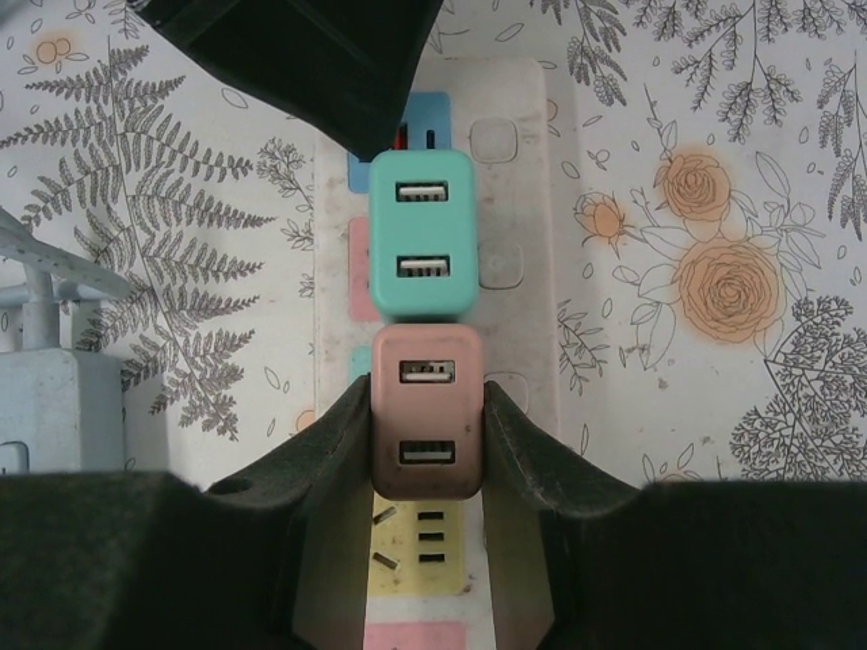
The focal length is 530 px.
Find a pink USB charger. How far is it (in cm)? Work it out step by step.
Position in the image: (424, 467)
Endpoints: (427, 324), (427, 499)
Apparent size = 499 − 324 = 175 px
Real size ≈ 3.8 cm
Depth = focal length × real size / apparent size = 530 × 3.8 / 175 = 11.5 cm
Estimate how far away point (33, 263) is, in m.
0.144
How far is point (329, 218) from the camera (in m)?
0.170
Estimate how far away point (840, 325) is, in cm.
20.0
